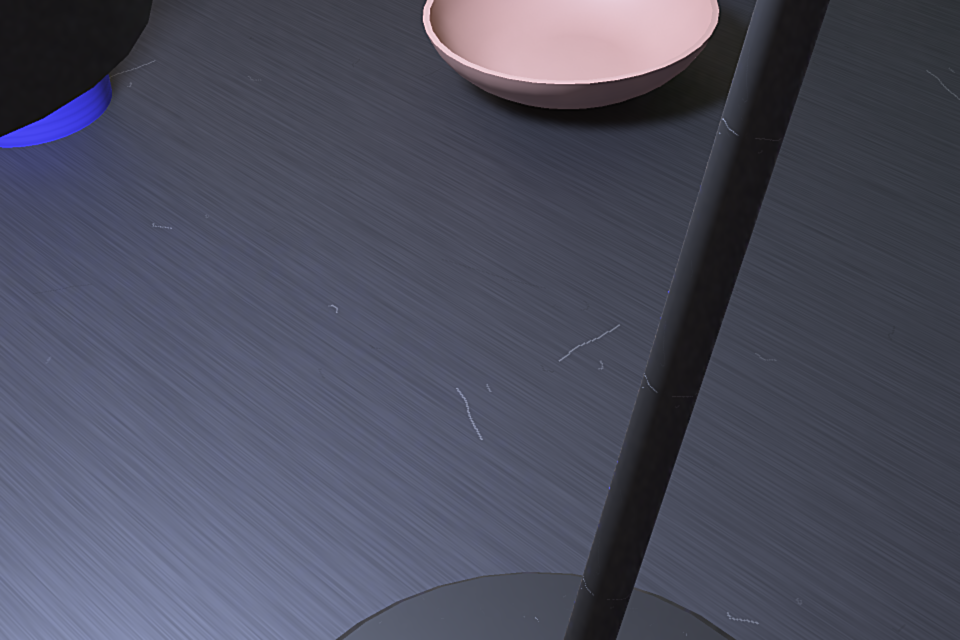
> Could you estimate how much farther the bowl located at [569, 46] is from the camera than the point at [450, 621] (cm)? Format: JSON
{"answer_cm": 29.0}
> Could you estimate how much farther the point at [299, 470] is from the camera than the point at [417, 630] (cm)? Format: JSON
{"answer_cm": 7.9}
> Could you estimate how much farther the point at [847, 622] is from the camera than the point at [607, 571] (cm)? Format: JSON
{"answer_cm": 11.6}
